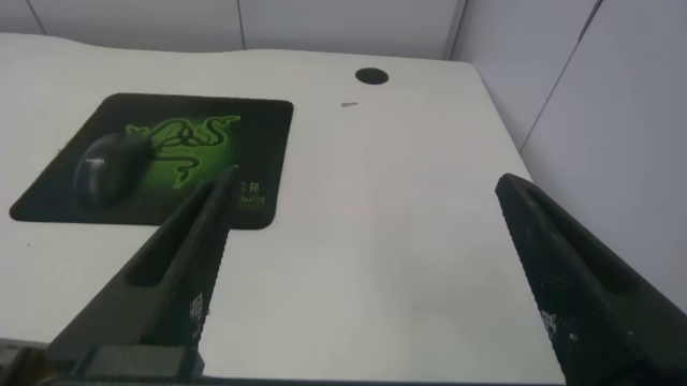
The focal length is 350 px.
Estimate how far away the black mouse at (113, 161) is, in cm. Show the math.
Physical span ≈ 10.0 cm
Edge pixels: (87, 206), (131, 134)
Apparent span = √((131 - 87)² + (206 - 134)²) = 84 px
Depth = focal length · physical span / apparent span = 350 · 10.0 / 84 = 41.7 cm
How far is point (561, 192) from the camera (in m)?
0.42
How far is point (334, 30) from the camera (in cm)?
66.6
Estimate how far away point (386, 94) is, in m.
0.57
